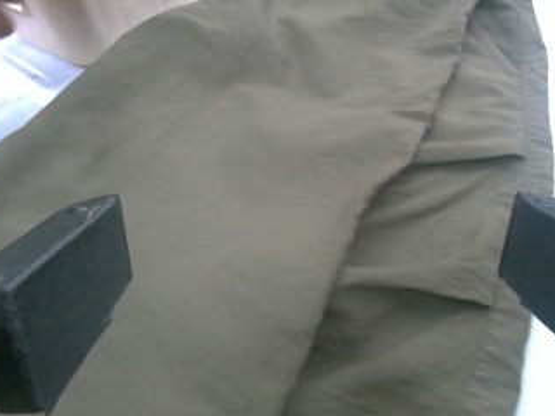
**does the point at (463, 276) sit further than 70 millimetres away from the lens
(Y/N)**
Y

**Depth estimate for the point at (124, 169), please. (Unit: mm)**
approximately 241 millimetres

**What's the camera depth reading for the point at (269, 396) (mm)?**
approximately 145 millimetres

